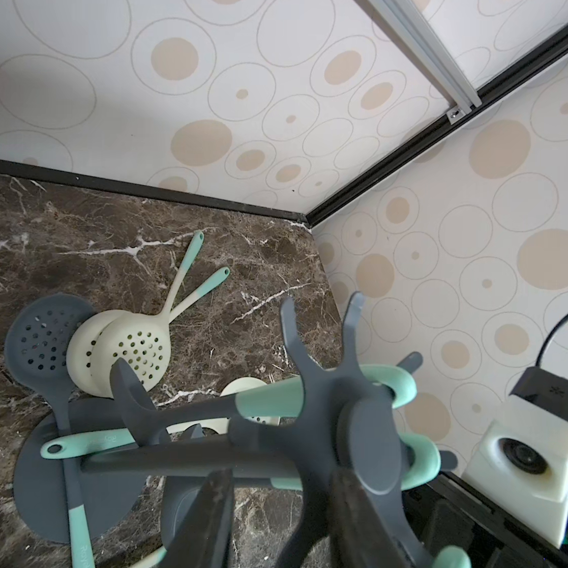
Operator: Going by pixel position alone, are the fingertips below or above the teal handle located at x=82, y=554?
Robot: In the image, the fingertips are above the teal handle located at x=82, y=554.
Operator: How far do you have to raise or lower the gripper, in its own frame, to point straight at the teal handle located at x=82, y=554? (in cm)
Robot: You need 29.5 cm down.
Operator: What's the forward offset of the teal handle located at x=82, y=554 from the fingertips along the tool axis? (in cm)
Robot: About 13.6 cm along the axis.
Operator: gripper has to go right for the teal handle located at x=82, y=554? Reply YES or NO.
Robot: NO
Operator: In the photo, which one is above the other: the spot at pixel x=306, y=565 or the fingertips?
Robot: The fingertips appear above the spot at pixel x=306, y=565 in the photo.
